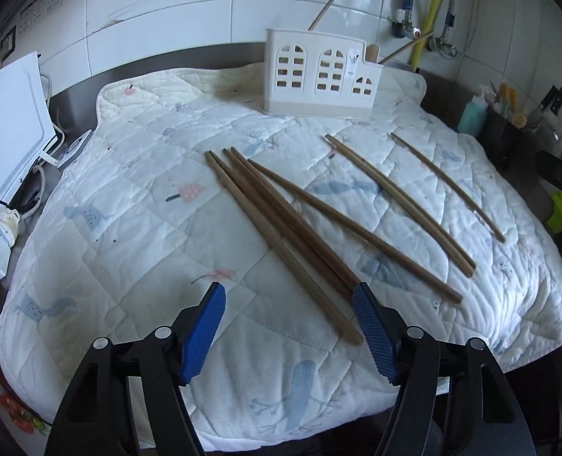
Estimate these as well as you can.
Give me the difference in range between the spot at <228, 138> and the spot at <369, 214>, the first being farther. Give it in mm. 78 millimeters.
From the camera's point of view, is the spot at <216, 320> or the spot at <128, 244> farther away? The spot at <128, 244>.
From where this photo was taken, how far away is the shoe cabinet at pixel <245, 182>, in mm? No shoe cabinet in view.
